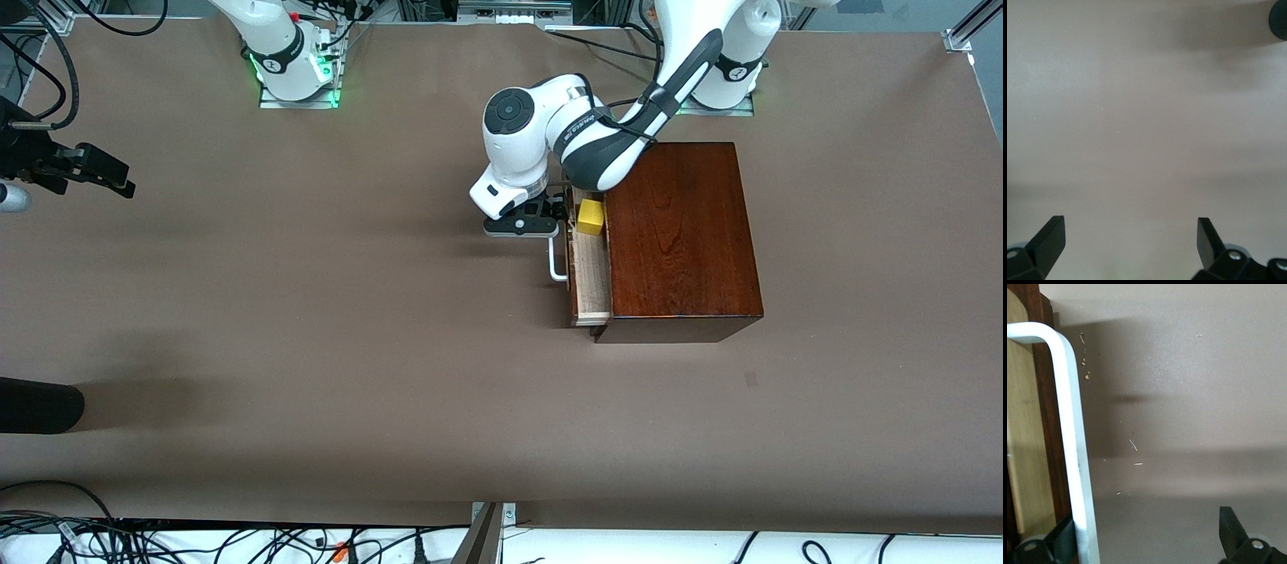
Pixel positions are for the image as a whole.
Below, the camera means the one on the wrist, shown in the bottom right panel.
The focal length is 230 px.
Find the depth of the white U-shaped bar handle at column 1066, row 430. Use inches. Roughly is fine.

It's 5 in away.

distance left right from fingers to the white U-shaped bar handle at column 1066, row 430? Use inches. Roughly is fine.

2 in to the left.

